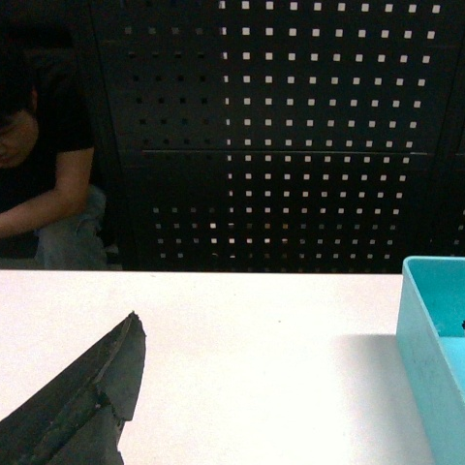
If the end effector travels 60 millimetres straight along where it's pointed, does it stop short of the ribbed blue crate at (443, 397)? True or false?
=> True.
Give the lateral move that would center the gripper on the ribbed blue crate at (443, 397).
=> Right by 119 millimetres.
